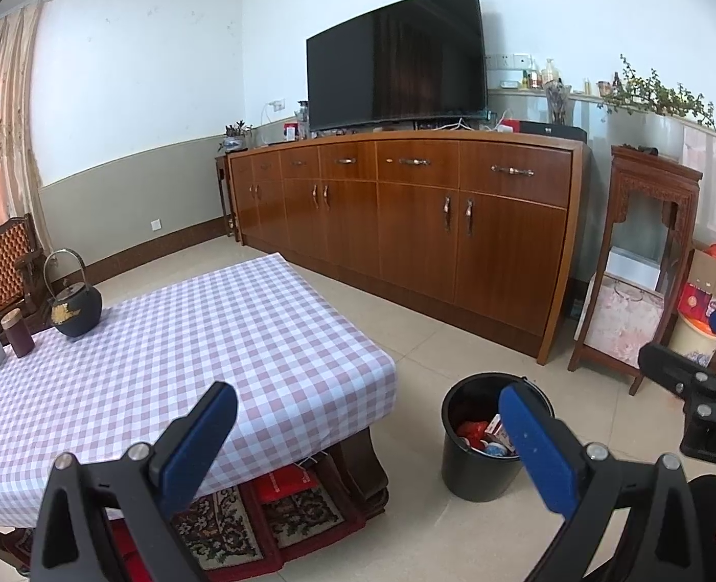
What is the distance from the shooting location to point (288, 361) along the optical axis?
40.1cm

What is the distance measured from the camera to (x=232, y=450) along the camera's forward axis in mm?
300

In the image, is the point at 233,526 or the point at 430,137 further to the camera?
the point at 430,137

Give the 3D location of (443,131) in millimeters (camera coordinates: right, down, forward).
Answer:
(285, -541, 932)

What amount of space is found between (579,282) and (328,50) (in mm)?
1821

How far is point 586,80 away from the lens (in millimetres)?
767

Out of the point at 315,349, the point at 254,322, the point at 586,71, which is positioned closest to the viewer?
the point at 315,349

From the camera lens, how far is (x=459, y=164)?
3.113 ft

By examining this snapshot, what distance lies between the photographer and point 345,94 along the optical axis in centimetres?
148.6

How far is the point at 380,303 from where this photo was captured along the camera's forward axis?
1449mm

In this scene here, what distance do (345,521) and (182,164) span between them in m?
2.822

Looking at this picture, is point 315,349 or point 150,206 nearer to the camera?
point 315,349

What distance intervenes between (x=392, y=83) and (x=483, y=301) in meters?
1.091

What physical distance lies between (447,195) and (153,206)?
2.440 metres

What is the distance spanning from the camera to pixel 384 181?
1.206 m

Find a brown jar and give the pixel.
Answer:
(18,333)

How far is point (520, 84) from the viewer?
3.201ft

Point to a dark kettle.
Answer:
[75,305]

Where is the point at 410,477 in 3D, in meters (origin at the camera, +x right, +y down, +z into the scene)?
(0.125, 0.454, 0.657)
